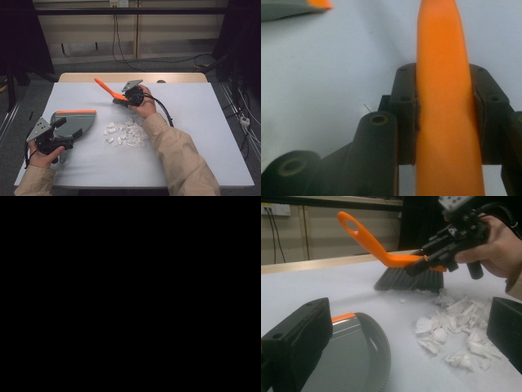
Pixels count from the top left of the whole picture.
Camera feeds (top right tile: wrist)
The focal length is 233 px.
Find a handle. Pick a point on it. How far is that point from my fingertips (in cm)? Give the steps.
Where the fingertips would meet: pixel (438, 87), depth ~ 11.2 cm
Handle: pixel (445, 102), depth ~ 8.3 cm
Forward = object depth - fingertip depth = 8.3 - 11.2 = -2.9 cm
Right of the fingertips ~ 0.0 cm
Down from the fingertips ~ 0.3 cm
Distance = sqrt(forward**2 + right**2 + down**2) = sqrt((-2.9)**2 + 0.0**2 + 0.3**2) = 2.9 cm
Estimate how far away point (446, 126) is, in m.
0.078
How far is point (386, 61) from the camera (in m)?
0.171
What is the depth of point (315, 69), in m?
0.158
